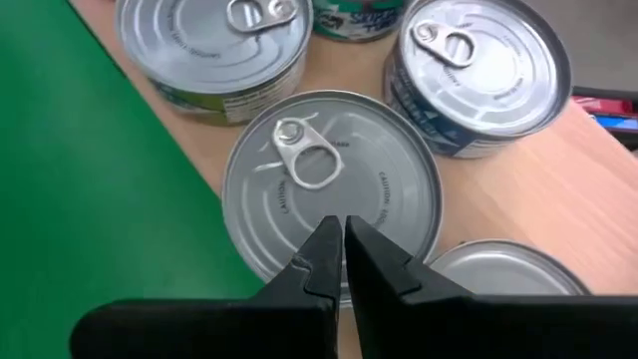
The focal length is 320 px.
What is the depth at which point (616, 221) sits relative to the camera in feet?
0.543

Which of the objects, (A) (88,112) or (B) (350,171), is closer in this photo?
(B) (350,171)

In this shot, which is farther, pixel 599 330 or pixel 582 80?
pixel 582 80

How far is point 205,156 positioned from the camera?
0.156 metres

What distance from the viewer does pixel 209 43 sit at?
0.138 m

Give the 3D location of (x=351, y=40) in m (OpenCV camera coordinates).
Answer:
(0.019, -0.076, 0.180)

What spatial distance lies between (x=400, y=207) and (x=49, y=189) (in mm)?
309

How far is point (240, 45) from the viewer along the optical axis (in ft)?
0.458

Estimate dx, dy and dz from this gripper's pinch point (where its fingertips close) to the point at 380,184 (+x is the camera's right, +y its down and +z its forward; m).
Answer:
(0.017, -0.015, 0.031)

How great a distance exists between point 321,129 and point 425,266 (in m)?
0.087

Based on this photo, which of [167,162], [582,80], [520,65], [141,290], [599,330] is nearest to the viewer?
[599,330]

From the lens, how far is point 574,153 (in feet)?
0.581

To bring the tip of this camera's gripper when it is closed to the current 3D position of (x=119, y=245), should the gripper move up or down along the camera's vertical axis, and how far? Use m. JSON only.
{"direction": "down", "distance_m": 0.041}

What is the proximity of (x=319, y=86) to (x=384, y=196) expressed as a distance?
0.073 m

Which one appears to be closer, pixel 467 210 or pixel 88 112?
pixel 467 210

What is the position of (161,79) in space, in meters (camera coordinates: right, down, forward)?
(-0.063, -0.039, 0.130)

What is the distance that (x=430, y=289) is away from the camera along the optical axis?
0.061m

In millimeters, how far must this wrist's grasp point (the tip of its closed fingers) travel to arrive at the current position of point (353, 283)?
22

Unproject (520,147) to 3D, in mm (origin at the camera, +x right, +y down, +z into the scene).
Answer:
(110, -16, 175)

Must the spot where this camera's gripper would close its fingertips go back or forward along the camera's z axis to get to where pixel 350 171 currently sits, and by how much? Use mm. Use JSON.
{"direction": "forward", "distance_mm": 32}

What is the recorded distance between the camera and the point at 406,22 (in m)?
0.151

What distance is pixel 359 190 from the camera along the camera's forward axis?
0.140m

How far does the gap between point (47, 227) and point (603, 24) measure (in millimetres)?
2207

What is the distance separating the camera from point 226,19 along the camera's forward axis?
14.3 cm

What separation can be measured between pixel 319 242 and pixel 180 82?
0.300 feet

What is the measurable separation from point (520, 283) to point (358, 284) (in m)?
0.067

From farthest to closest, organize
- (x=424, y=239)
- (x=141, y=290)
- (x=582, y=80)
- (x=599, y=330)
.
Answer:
1. (x=582, y=80)
2. (x=141, y=290)
3. (x=424, y=239)
4. (x=599, y=330)
